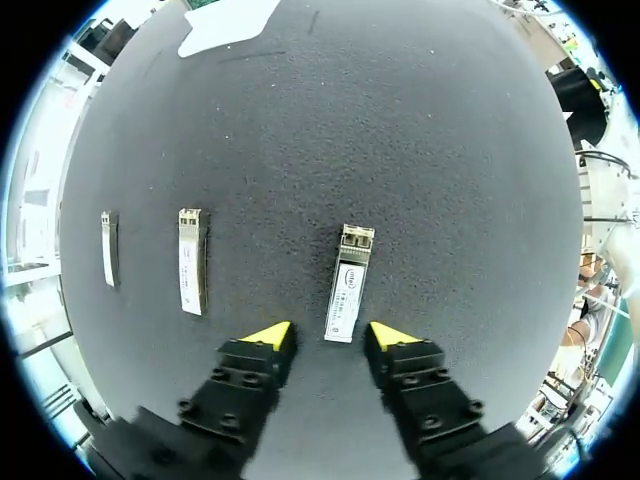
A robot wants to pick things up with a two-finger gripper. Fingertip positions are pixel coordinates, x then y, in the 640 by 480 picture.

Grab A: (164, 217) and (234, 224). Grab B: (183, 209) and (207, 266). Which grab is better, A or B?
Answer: A

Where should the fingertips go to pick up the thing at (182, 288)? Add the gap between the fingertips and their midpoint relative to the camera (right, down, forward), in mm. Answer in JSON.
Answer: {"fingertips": [[169, 259], [219, 267]], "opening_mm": 37, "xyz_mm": [-75, 10, 97]}

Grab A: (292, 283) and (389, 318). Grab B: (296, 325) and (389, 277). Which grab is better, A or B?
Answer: A

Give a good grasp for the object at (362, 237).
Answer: [[307, 280], [383, 291]]

